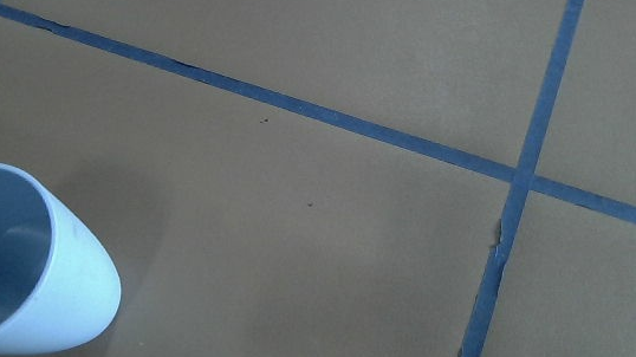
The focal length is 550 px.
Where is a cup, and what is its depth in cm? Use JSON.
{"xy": [7, 274], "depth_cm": 30.1}
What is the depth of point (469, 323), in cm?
28.9
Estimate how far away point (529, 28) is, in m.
0.357
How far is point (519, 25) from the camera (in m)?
0.359
